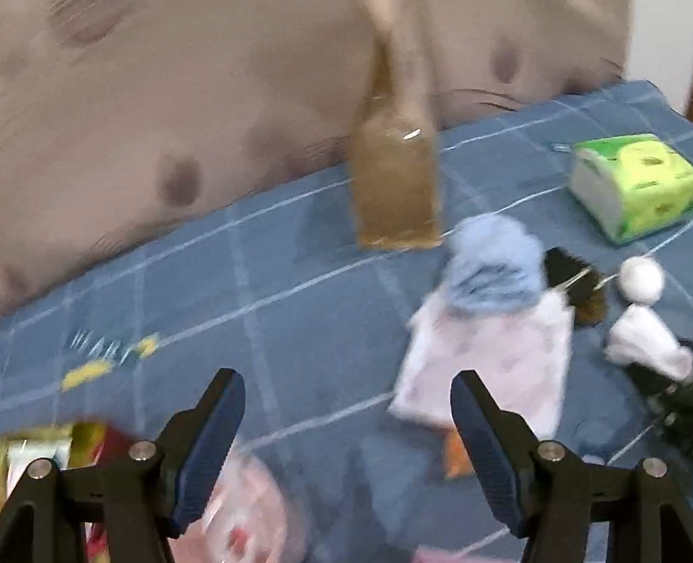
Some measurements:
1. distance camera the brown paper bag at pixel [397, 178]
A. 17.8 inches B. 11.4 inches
B
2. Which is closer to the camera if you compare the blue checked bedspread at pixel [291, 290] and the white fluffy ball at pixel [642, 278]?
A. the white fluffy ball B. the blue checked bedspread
A
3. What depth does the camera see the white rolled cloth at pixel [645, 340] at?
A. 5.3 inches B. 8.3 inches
B
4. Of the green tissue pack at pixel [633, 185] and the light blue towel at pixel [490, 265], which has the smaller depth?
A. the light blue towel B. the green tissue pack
A
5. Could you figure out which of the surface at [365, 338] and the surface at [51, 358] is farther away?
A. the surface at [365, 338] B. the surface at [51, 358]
B
